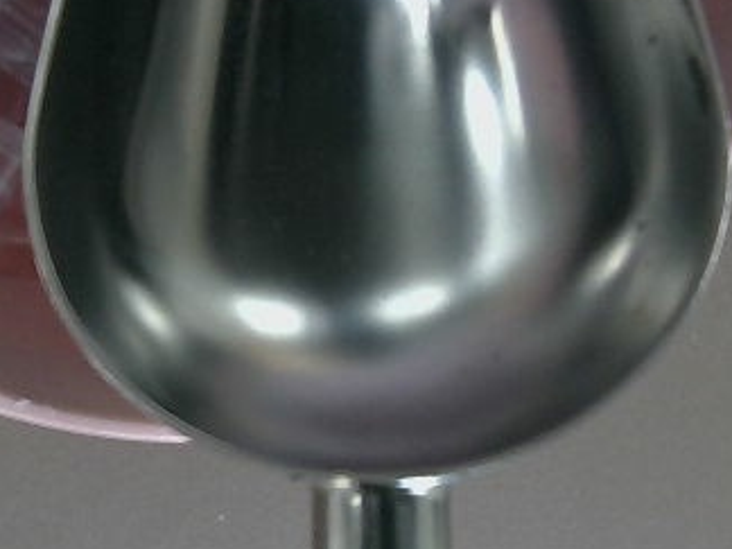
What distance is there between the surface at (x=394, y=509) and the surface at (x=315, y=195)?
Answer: distance from the surface at (x=394, y=509) to the surface at (x=315, y=195) is roughly 4.2 centimeters
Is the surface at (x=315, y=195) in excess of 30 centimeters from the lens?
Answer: Nope.
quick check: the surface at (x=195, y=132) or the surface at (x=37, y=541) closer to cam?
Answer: Of the surface at (x=195, y=132) and the surface at (x=37, y=541), the camera is closer to the surface at (x=195, y=132).
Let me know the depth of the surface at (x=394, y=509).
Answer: By my estimate, the surface at (x=394, y=509) is 11.0 centimeters from the camera.
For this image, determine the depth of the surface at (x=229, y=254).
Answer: The surface at (x=229, y=254) lies at roughly 13.0 centimeters from the camera.
